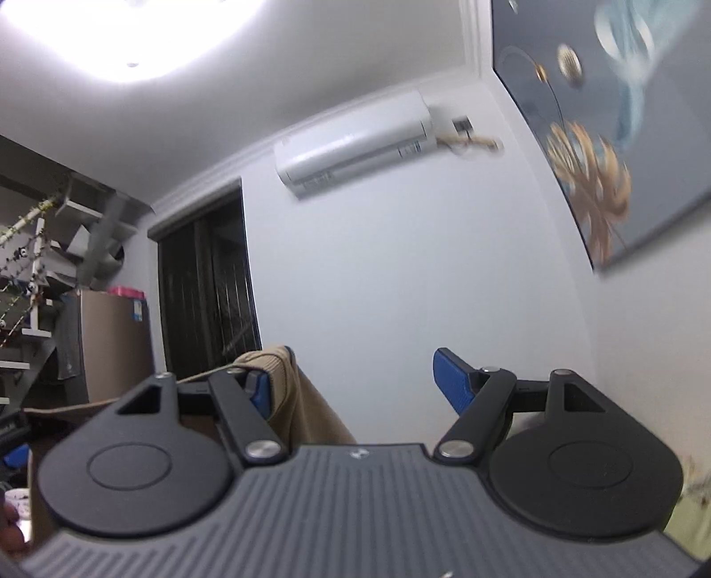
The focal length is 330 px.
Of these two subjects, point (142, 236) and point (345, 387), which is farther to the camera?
point (142, 236)

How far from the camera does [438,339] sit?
1.403 m

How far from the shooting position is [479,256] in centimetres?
141.7

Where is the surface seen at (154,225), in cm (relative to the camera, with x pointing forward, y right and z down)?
(213.9, -156.8, -37.4)

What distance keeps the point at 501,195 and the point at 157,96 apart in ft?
5.737

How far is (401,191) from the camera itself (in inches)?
62.50

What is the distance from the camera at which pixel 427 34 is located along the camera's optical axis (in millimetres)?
1285

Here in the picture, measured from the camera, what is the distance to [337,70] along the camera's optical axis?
1444 millimetres

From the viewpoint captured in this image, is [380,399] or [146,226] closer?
[380,399]

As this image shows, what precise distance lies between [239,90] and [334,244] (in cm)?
94.6

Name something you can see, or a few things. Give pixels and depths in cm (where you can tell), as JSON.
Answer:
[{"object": "pale green blanket", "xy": [688, 520]}, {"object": "painting", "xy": [596, 134], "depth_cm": 68.8}]

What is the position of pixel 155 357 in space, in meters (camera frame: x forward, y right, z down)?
(1.942, -1.447, 0.577)

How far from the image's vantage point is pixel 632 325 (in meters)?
0.782

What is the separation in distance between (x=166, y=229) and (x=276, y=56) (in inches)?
60.80

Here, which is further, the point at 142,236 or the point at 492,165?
the point at 142,236

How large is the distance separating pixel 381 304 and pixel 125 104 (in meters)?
1.629

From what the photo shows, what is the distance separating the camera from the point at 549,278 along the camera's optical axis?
1299mm

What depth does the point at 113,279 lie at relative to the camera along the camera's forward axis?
86.08 inches
